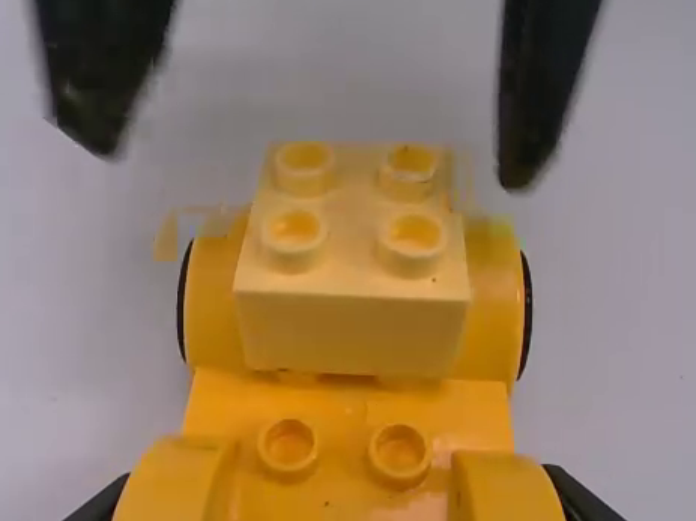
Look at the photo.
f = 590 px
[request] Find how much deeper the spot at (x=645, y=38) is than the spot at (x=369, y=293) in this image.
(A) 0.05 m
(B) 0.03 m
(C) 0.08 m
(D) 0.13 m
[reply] (D)
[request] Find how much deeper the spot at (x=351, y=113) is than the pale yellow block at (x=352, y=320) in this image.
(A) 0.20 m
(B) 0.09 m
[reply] (B)
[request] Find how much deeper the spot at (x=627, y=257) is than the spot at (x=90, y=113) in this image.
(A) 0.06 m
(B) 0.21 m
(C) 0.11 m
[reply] (A)
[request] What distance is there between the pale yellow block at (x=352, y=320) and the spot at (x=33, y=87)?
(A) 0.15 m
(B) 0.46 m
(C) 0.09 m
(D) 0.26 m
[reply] (A)
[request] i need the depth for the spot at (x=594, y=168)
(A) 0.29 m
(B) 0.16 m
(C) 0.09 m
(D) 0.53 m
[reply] (B)
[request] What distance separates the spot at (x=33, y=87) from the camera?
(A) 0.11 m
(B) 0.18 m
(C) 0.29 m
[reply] (B)
